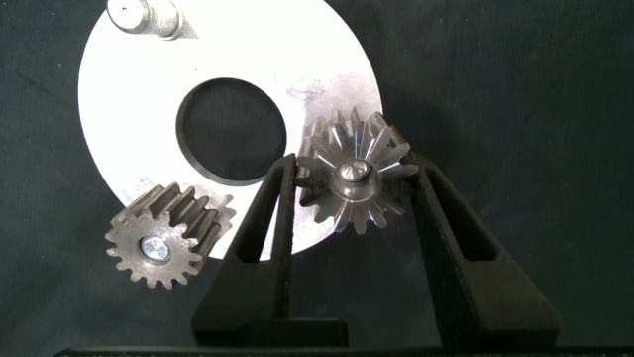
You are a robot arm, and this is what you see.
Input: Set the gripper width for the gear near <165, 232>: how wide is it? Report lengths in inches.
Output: 1.5 in
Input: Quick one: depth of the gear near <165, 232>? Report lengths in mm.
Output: 132 mm
